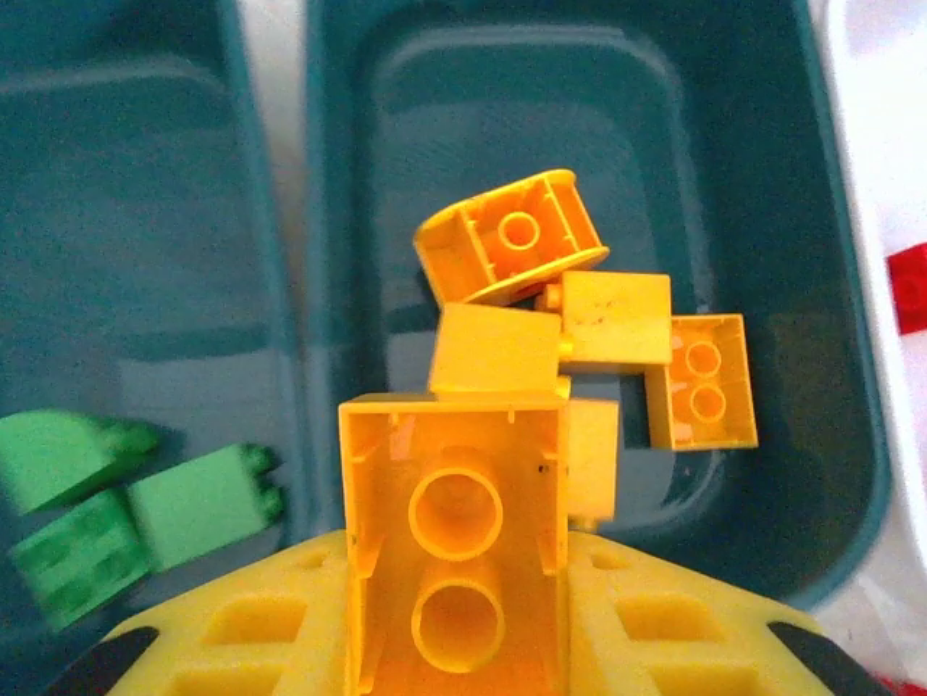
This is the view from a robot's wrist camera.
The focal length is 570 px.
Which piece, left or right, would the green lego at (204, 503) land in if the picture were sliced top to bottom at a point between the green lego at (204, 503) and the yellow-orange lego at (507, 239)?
left

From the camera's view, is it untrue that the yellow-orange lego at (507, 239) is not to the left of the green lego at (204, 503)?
no

